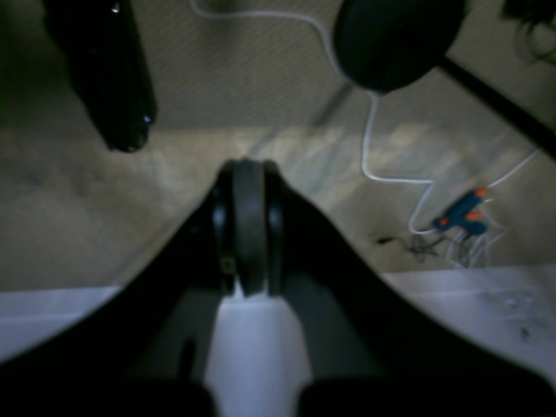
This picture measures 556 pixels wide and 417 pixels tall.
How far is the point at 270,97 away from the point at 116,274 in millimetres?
595

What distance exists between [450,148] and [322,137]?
28.2 cm

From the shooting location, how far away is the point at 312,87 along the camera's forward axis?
1.759 ft

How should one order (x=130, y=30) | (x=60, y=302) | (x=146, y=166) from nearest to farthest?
(x=130, y=30) → (x=146, y=166) → (x=60, y=302)

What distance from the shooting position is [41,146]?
523 mm

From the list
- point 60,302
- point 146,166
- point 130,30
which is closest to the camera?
point 130,30

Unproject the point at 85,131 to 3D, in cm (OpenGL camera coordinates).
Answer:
(-32.7, 13.1, -52.0)

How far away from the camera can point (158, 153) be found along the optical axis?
0.572m

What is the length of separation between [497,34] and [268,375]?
2.654 ft

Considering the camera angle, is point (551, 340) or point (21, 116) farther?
point (551, 340)

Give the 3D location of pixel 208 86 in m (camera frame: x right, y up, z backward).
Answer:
(-0.112, 0.196, -0.505)

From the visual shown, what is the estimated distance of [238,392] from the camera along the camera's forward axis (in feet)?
2.398

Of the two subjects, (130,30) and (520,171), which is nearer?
(130,30)

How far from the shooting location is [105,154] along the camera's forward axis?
555 millimetres

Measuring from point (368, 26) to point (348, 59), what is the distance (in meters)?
0.049

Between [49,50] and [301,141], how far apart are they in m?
0.421

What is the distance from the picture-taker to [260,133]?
583mm

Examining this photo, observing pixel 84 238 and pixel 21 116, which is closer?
pixel 21 116

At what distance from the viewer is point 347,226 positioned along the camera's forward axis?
0.810 metres

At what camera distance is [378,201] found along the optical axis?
0.761 meters

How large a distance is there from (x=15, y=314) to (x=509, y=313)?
134.2 centimetres

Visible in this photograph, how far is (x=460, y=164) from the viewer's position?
71.6cm

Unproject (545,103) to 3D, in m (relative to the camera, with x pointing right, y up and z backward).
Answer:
(0.510, 0.201, -0.631)
